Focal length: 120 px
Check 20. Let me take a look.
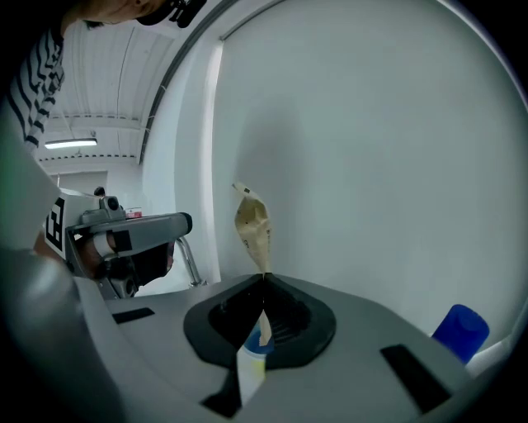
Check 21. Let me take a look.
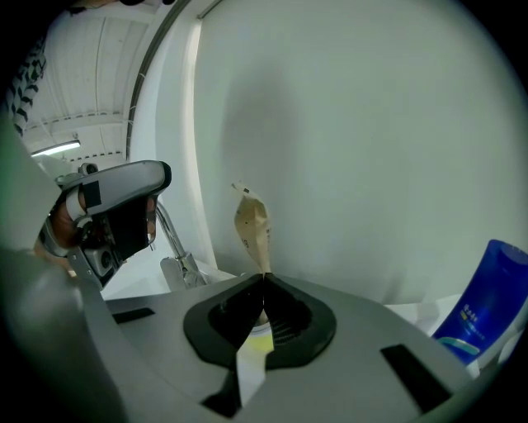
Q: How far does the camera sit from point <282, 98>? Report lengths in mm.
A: 248 mm, roughly.
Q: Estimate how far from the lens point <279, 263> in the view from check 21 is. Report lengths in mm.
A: Its depth is about 376 mm.
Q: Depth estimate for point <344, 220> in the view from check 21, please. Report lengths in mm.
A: 254 mm.
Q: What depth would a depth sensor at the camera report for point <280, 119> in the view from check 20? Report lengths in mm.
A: Roughly 326 mm.
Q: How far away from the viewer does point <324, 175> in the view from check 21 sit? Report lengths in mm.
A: The depth is 254 mm.
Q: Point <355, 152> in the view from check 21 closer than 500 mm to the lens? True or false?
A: True.
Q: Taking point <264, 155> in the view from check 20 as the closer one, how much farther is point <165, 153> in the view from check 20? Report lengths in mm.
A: The gap is 137 mm.
